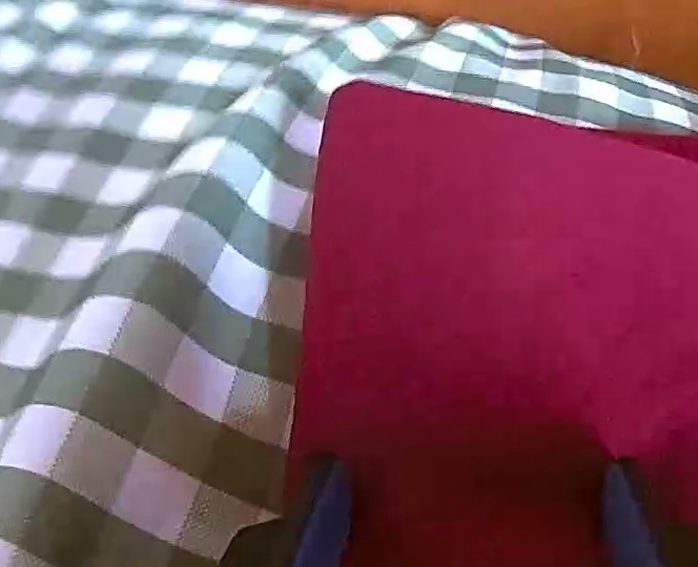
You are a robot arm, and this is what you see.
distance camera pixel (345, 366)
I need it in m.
0.119 m

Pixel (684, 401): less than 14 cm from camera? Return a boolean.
True

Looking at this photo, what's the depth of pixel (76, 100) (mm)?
188 mm

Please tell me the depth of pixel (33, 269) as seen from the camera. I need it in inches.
5.7 in

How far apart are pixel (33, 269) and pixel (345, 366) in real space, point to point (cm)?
8.2 cm

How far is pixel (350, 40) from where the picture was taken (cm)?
21.2 cm

